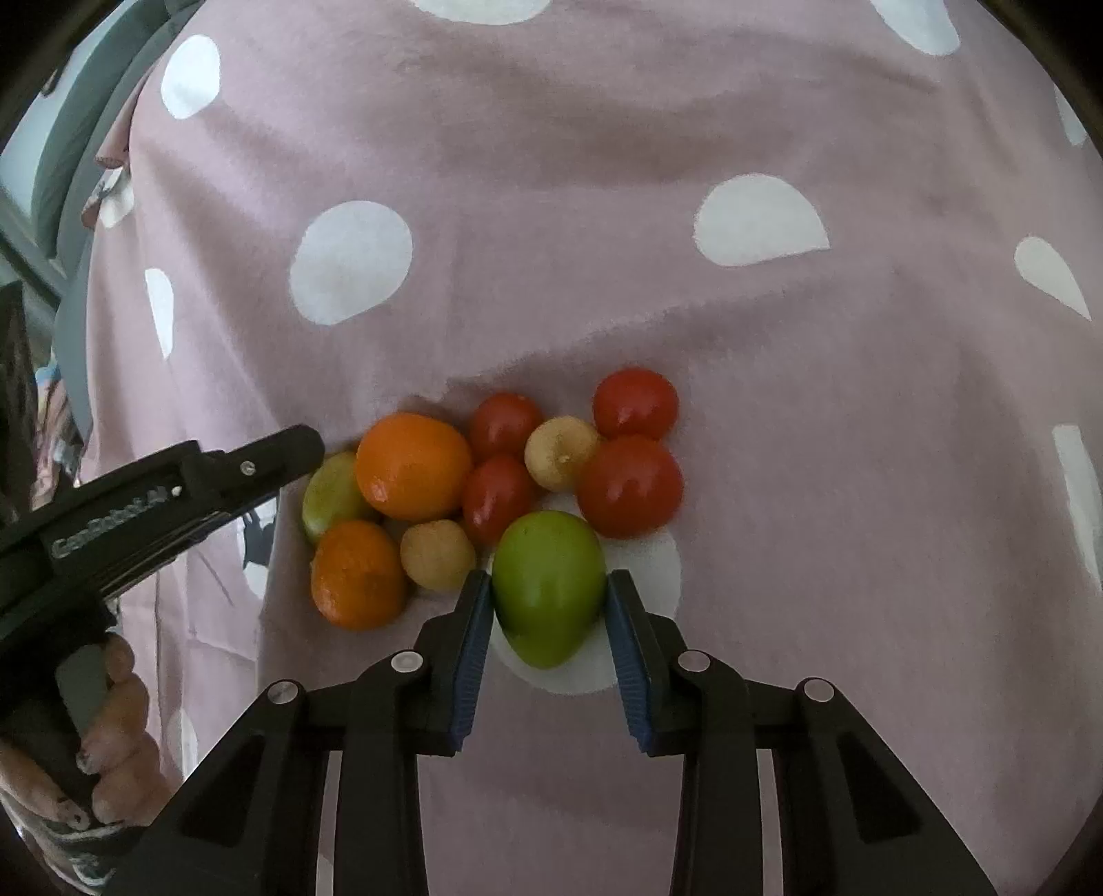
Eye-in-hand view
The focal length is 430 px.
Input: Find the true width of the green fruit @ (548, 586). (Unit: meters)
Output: About 0.03 meters, judging by the image.
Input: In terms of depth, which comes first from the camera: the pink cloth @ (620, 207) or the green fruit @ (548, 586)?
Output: Going with the green fruit.
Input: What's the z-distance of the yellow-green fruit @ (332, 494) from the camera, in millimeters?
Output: The yellow-green fruit @ (332, 494) sits about 153 millimeters away.
